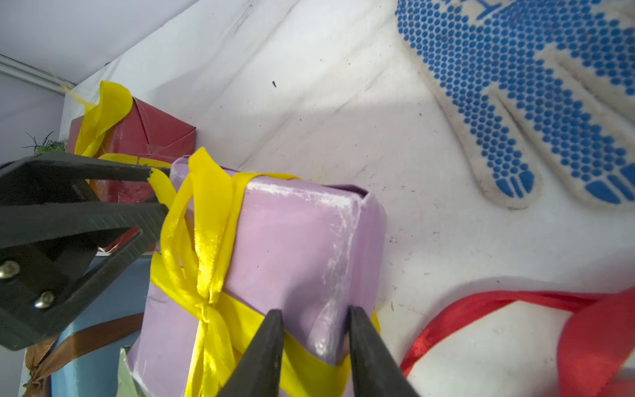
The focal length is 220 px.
What horizontal direction, left or right, takes the dark red box near (154, 137) to the lilac gift box near (292, 240) in this picture?
=> right
Which vertical direction in the frame gets the lilac gift box near (292, 240) over to the dark red box near (154, 137)?
=> up
Moving the gripper 10 cm ahead, are its fingertips carried past the dark red box near (154, 137)?
=> no
